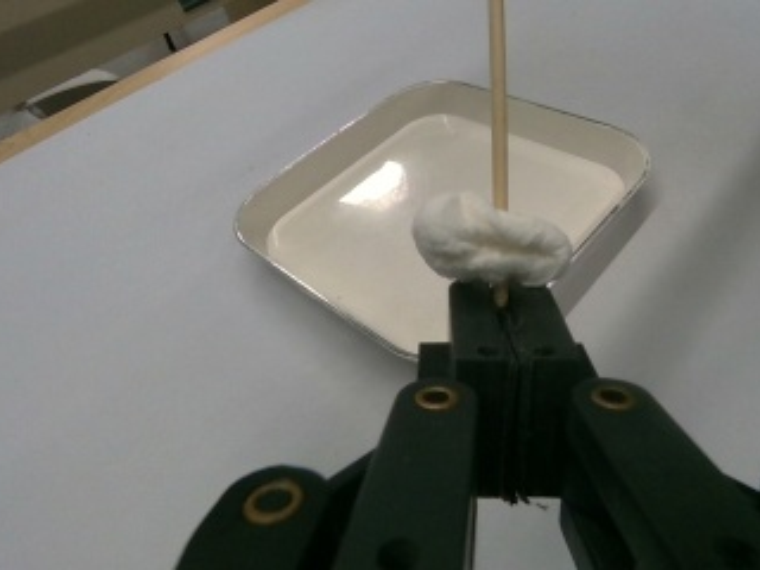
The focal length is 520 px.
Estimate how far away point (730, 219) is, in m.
0.217
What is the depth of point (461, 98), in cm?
28.9
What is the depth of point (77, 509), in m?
0.176
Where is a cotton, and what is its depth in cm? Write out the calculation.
Location: (478, 243)
Opposite edges: (489, 281), (494, 210)
Apparent size = sqrt((494 - 489)**2 + (281 - 210)**2) = 71 px
True size ~ 1.4 cm
Distance from the camera = focal length * true size / apparent size = 520 * 1.4 / 71 = 10.3 cm
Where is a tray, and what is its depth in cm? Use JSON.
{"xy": [324, 219], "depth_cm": 25.5}
